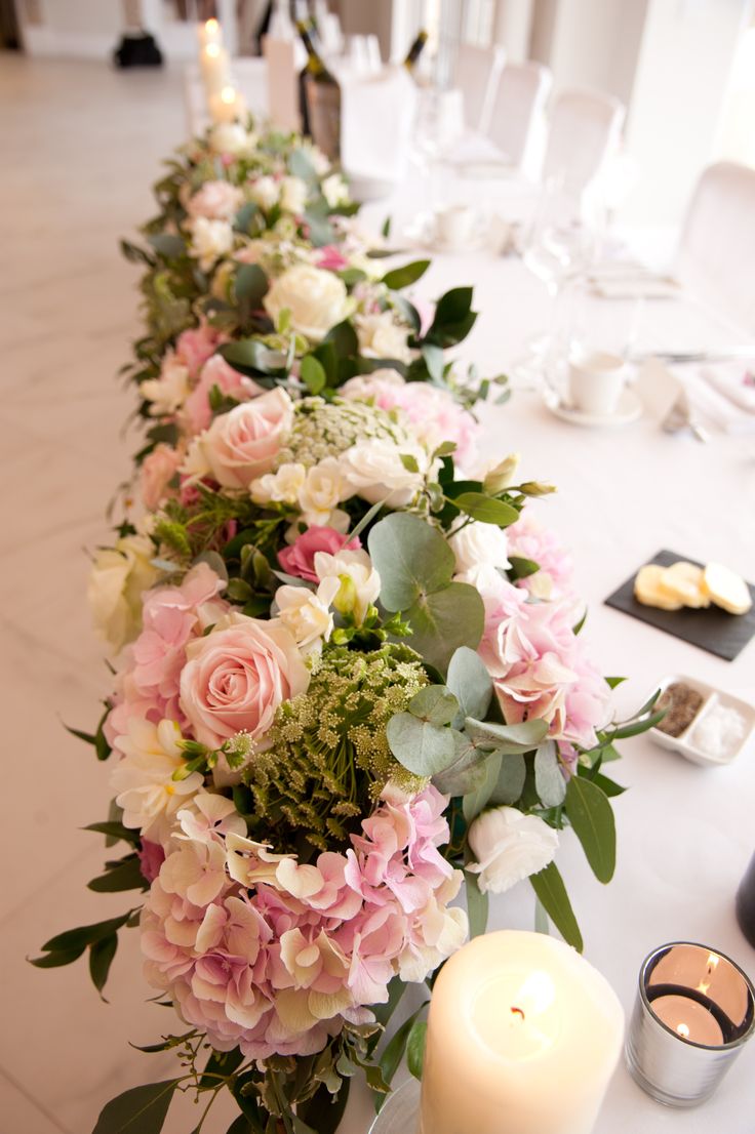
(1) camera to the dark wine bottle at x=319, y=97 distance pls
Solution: 2.29 meters.
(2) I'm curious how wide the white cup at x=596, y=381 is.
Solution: 0.07 meters.
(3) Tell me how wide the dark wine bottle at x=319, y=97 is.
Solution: 0.07 meters.
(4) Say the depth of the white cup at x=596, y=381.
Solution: 1.51 meters.
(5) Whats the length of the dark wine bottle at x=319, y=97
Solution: 0.26 meters.
